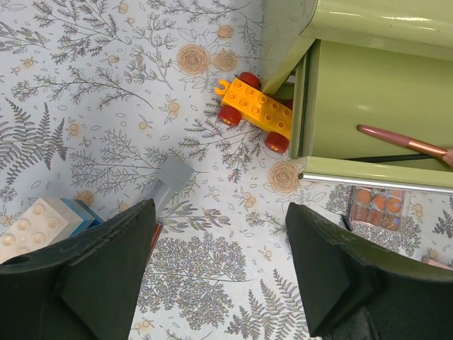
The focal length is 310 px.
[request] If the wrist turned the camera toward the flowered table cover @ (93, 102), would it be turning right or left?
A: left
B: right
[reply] A
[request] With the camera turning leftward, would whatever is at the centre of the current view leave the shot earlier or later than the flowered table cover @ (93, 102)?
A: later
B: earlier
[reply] B
